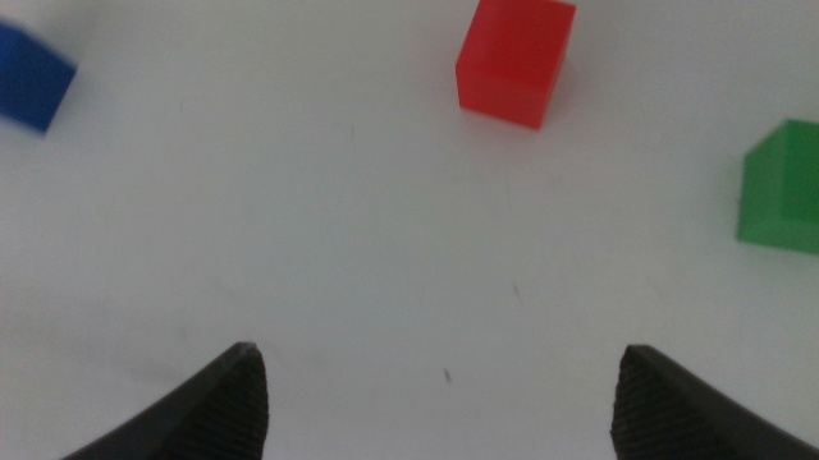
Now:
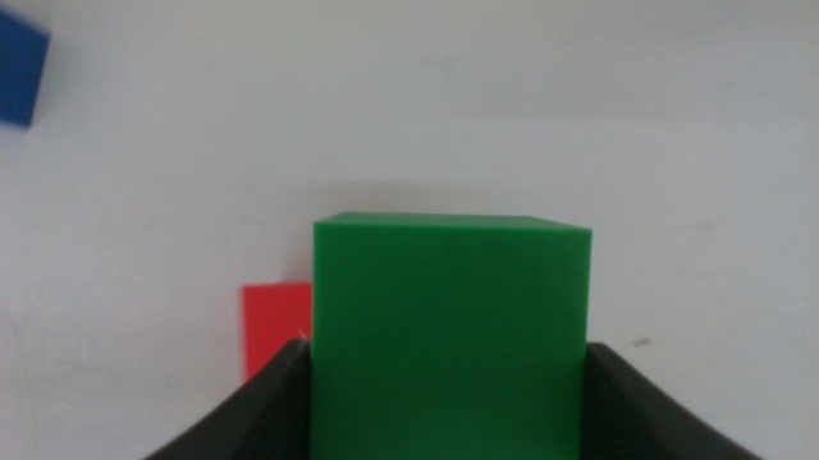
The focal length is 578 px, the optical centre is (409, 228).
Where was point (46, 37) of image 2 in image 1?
[73, 69]
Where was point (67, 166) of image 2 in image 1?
[64, 165]
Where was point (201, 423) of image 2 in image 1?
on the gripper
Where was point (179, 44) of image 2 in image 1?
[160, 90]
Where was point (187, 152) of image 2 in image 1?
[147, 167]
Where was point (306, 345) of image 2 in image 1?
on the gripper
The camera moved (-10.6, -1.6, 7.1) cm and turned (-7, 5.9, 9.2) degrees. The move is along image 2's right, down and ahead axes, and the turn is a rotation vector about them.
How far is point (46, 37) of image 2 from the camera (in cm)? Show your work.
Same point in image 1: (73, 69)
Lens distortion: small
Corrected for the turn = (73, 69) rotated by (7, -5.9, -9.2) degrees = (-57, 44)
Disparity in x = -57 - 46 = -103 px
Pixels from centre = -57 - 409 = -466 px
Depth = (focal length * move right - pixels from centre * move ahead) / disparity = (578 * (-10.6) - (-466) * 7.1) / (-103) = (-6126.8 - (-3308.6)) / (-103) = -2818.2 / (-103) = 27.4 cm
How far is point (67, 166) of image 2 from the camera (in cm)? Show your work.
Same point in image 1: (64, 165)
Lens distortion: small
Corrected for the turn = (64, 165) rotated by (7, -5.9, -9.2) degrees = (-41, 152)
Disparity in x = -41 - 67 = -108 px
Pixels from centre = -41 - 409 = -450 px
Depth = (focal length * move right - pixels from centre * move ahead) / disparity = (578 * (-10.6) - (-450) * 7.1) / (-108) = (-6126.8 - (-3195)) / (-108) = -2931.8 / (-108) = 27.1 cm
